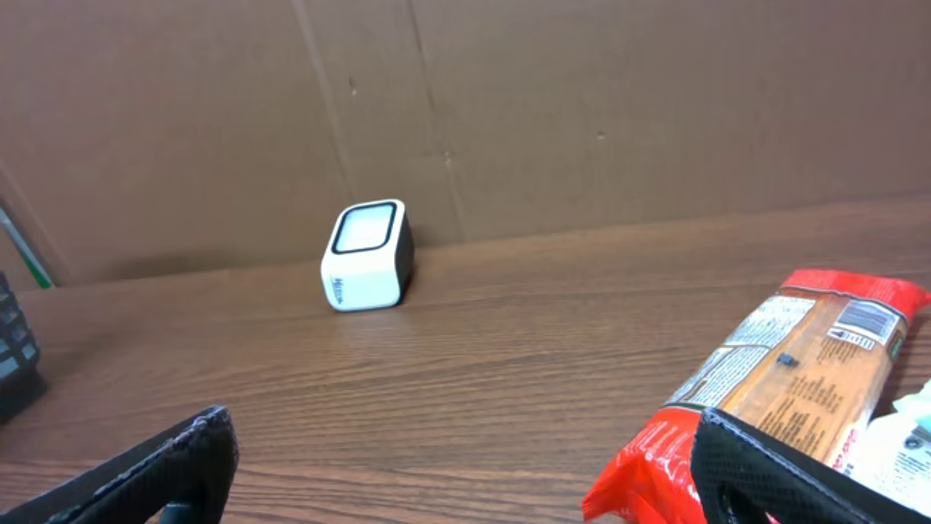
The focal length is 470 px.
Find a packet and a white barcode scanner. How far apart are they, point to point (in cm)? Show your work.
Packet: pixel (793, 376), depth ≈ 25.9 cm
White barcode scanner: pixel (367, 267), depth ≈ 51.8 cm
Difference in the image plane ≈ 29.3 cm
Depth difference = 51.8 − 25.9 = 25.9 cm
Distance = √(difference in the image plane² + depth difference²) = √(29.3² + 25.9²) = 39.1 cm
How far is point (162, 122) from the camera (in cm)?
68.1
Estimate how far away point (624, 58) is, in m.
0.519
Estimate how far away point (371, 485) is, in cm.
31.9
